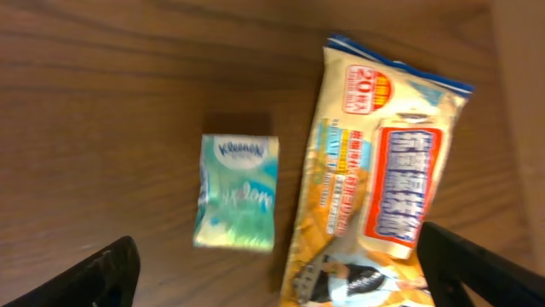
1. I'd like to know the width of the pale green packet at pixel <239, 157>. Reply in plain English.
The pale green packet at pixel <239, 157> is roughly 5.1 cm across.
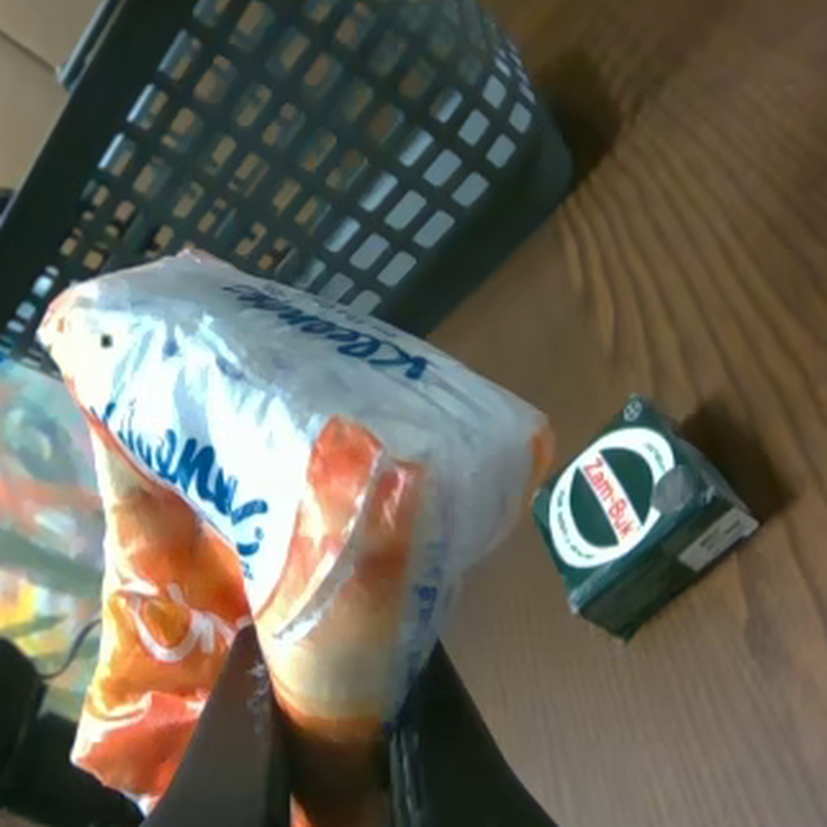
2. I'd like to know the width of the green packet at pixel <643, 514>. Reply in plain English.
The green packet at pixel <643, 514> is roughly 6.3 cm across.
